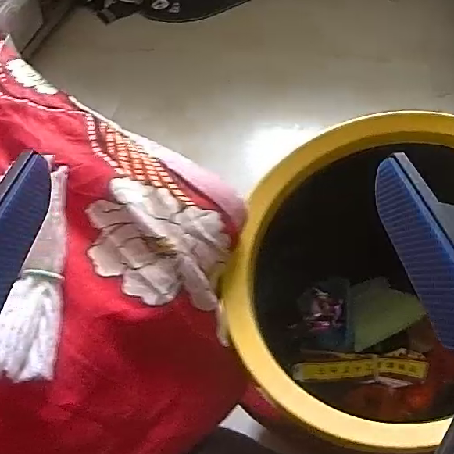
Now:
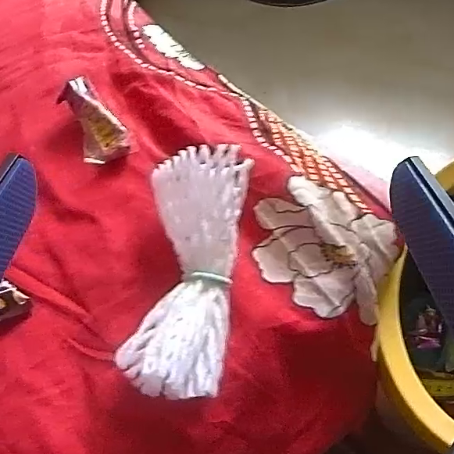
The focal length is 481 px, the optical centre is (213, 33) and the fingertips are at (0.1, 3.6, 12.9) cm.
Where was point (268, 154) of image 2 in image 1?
[97, 161]
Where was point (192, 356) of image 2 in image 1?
[23, 343]
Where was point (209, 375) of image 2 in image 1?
[41, 359]
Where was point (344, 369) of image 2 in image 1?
[189, 353]
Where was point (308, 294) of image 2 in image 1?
[136, 285]
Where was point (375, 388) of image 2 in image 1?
[238, 373]
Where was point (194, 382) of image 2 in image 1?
[29, 366]
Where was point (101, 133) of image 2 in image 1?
out of view
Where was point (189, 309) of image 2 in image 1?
[20, 301]
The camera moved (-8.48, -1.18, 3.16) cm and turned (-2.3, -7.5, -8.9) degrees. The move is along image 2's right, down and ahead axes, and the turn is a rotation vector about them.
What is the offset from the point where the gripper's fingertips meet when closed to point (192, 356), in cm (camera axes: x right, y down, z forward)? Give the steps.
In image 1: (23, 343)
Lens distortion: too large to triangulate
Depth by eye ≈ 18.3 cm
Right of the camera ≈ -1.0 cm
Down from the camera ≈ 14.8 cm
From the fingertips = (right, down, depth) - fingertips = (-1.0, 14.8, 18.3) - (0.1, 3.6, 12.9) = (-1.1, 11.2, 5.4) cm
Between the fingers? no
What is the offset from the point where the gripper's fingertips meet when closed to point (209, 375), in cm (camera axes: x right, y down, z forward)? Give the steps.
In image 1: (41, 359)
Lens distortion: too large to triangulate
Depth by eye ≈ 18.0 cm
Right of the camera ≈ -0.2 cm
Down from the camera ≈ 15.7 cm
From the fingertips = (right, down, depth) - fingertips = (-0.2, 15.7, 18.0) - (0.1, 3.6, 12.9) = (-0.3, 12.1, 5.1) cm
Between the fingers? no
